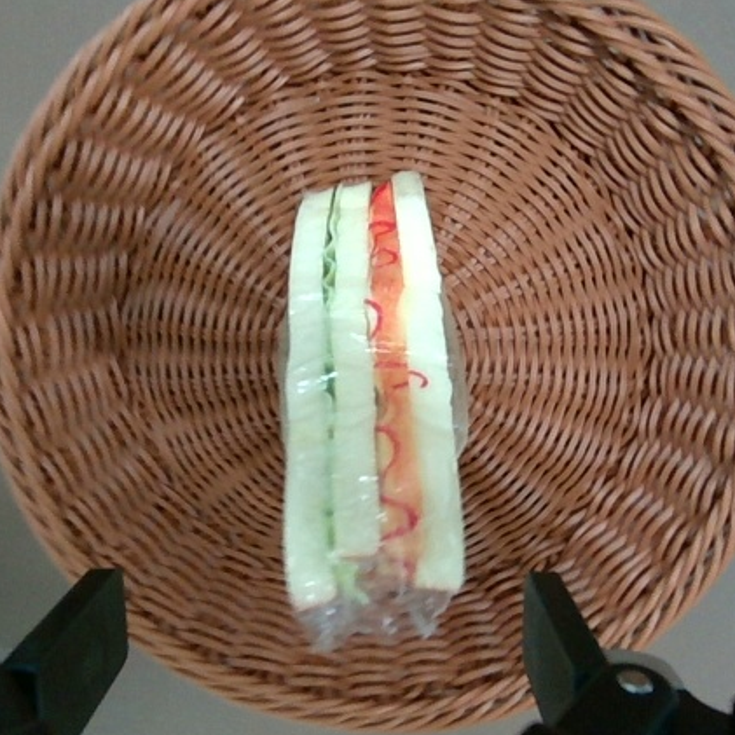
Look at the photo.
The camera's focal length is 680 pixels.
Given the gripper's current pointing direction, how far ahead of the fingertips is the sandwich? Answer in metres.
0.040 meters.
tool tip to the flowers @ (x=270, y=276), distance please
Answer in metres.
Flowers not visible.
Please say distance from gripper finger tip until the basket @ (x=655, y=287). Answer in metres.
0.182 meters.
